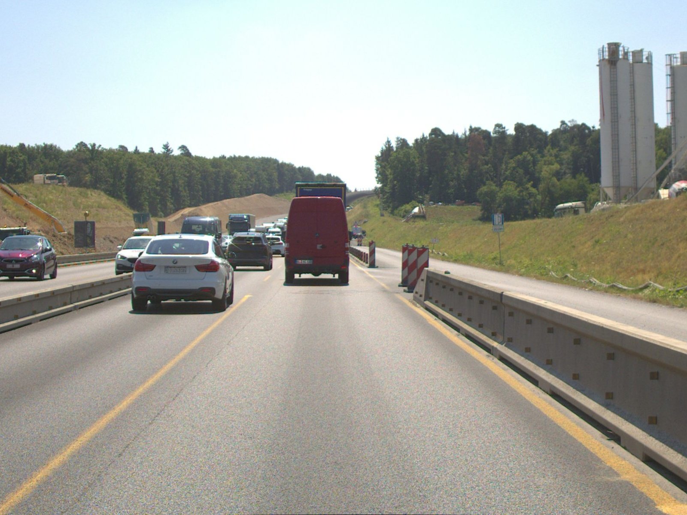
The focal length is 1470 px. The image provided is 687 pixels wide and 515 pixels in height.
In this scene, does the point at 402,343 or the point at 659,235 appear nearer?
the point at 402,343

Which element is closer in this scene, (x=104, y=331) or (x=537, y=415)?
(x=537, y=415)

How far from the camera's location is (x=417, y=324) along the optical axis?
24.5m

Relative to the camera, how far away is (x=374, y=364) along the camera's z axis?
17.1 meters

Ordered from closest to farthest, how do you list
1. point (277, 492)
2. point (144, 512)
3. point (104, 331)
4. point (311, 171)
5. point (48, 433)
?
point (144, 512) < point (277, 492) < point (48, 433) < point (104, 331) < point (311, 171)

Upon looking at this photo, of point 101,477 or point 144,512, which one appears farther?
point 101,477

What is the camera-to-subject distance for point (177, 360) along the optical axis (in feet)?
57.2

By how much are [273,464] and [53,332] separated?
12.9 m

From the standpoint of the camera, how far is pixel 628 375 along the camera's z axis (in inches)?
437

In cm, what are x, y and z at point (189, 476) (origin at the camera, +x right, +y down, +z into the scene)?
(-96, 137, 925)

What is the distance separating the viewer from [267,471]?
9521mm

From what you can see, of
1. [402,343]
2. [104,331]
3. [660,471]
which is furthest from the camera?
[104,331]

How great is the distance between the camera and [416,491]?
8.80 m

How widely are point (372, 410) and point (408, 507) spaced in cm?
446

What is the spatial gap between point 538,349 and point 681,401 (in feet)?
20.1

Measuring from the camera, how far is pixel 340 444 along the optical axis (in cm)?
1060

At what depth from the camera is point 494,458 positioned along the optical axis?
392 inches

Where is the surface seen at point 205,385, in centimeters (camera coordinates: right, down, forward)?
(-137, 127, 1467)

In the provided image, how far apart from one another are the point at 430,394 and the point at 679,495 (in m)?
5.47

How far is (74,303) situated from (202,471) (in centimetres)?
1848

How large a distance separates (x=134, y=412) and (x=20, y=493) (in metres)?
3.86

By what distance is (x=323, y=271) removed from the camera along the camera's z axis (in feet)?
143

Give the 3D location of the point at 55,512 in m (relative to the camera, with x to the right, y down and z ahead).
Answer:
(-1.57, 1.39, 8.04)
